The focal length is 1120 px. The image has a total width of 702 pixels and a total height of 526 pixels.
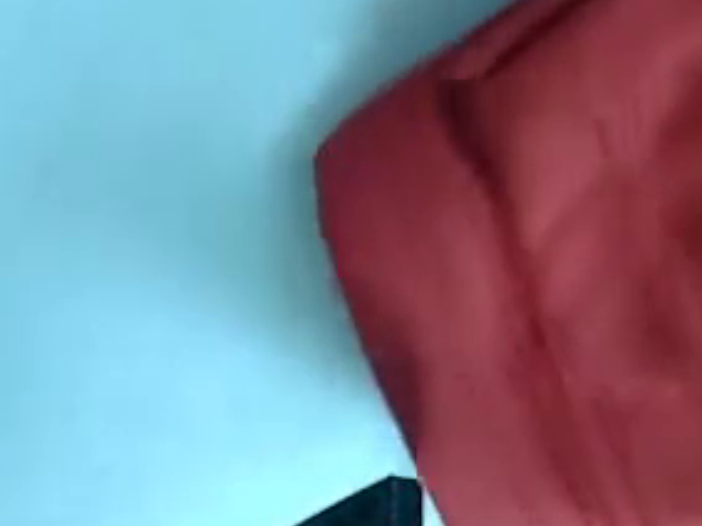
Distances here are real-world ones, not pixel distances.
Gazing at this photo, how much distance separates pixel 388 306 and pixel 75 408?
4.1 centimetres

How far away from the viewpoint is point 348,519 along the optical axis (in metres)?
0.119

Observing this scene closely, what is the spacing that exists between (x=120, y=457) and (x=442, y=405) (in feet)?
0.132

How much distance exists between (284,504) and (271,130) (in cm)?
4.6

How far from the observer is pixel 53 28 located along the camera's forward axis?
0.124 meters

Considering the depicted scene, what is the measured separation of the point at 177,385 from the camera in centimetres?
13.5

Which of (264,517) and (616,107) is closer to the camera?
(616,107)

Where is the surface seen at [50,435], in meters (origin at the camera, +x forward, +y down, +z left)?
(0.138, 0.021, 0.036)

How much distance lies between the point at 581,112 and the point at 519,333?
0.025 meters

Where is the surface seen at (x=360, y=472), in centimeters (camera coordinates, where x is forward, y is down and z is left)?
(13.6, 2.6, -0.1)

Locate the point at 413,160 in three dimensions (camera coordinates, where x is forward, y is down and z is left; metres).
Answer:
(0.120, -0.011, -0.007)

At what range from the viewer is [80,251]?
0.131 metres

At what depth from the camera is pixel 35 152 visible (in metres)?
0.128

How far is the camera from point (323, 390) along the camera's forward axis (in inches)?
5.26

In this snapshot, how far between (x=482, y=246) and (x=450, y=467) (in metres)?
0.029

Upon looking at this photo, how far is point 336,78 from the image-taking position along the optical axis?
0.122 meters

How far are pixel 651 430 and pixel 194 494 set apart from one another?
0.185 feet

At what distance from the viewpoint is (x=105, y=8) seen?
4.82 inches

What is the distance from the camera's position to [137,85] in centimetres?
12.5
